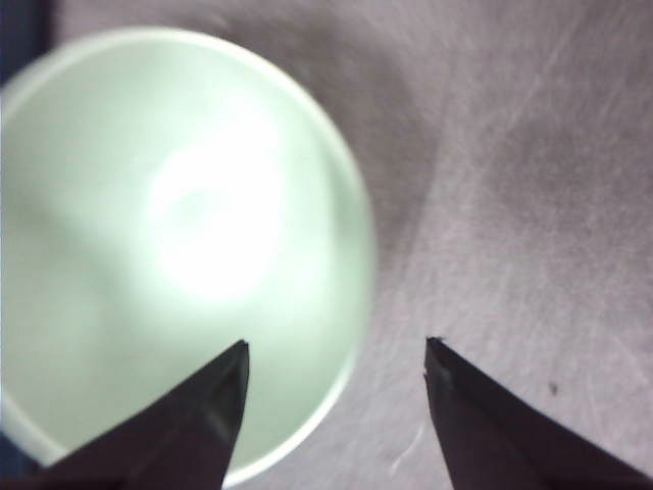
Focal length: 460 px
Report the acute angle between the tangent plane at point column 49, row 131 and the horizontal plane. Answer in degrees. 71
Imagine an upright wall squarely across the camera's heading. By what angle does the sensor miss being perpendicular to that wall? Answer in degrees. 11
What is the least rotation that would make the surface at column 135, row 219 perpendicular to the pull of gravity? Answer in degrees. 1
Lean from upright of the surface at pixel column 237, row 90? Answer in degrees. 22
